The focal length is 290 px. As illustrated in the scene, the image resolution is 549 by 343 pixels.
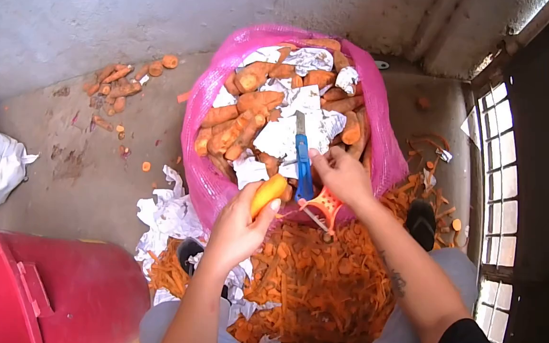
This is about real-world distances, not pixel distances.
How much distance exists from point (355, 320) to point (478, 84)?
88.8 centimetres

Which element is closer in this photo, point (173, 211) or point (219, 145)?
point (219, 145)

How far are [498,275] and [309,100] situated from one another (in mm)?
712

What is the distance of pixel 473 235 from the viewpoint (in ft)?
2.59

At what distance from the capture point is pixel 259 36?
0.61 metres

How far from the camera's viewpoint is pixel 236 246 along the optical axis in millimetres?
349

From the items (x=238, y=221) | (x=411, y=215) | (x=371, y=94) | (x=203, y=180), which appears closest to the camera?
(x=238, y=221)

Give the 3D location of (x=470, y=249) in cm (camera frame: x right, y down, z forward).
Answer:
(65.3, 24.4, 78.3)

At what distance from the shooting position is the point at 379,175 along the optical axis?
524mm

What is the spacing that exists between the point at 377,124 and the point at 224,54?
1.182 ft

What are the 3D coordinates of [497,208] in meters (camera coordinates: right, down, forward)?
(0.701, 0.100, 0.712)

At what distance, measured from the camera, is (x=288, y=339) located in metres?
0.74

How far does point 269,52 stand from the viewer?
583 mm

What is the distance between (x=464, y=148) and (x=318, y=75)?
624 mm

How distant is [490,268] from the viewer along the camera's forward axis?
651 millimetres

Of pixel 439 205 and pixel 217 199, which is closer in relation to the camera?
pixel 217 199

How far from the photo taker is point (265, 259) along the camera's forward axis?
2.430ft

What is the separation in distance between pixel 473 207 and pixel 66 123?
1.60 meters

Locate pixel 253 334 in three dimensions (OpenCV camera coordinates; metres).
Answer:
(-0.059, 0.467, 0.746)

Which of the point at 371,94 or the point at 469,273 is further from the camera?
the point at 371,94

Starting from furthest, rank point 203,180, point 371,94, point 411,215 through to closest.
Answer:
point 411,215, point 371,94, point 203,180

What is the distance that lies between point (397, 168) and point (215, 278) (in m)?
0.39

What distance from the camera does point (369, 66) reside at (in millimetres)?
601
